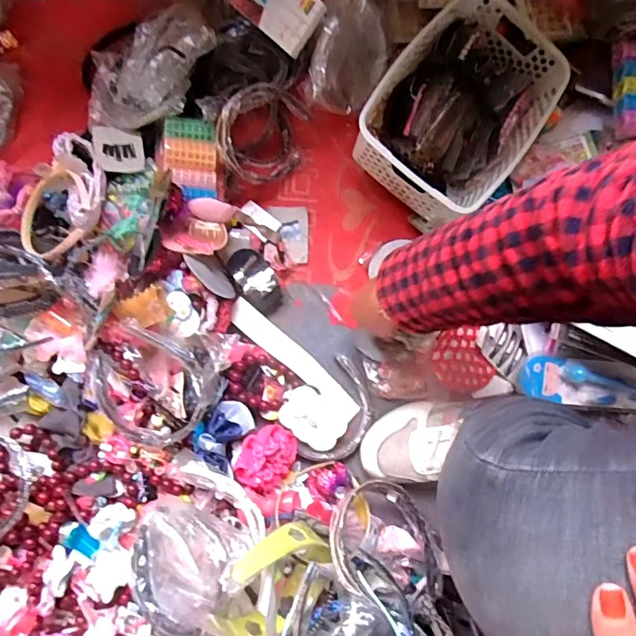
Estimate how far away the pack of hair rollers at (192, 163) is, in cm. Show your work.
Opposite edges: (189, 118), (189, 200)
True span ≈ 11.2 cm
Span in the image = 200 − 118 = 82 px
Focal length ≈ 490 px
Depth = focal length × true span ÷ span in the image = 490 × 11.2 ÷ 82 = 66.9 cm
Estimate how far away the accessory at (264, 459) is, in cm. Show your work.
Opposite edges: (281, 425), (250, 489)
True span ≈ 8.9 cm
Span in the image = √((281 − 250)² + (489 − 425)²) = 71 px
Depth = focal length × true span ÷ span in the image = 490 × 8.9 ÷ 71 = 61.4 cm
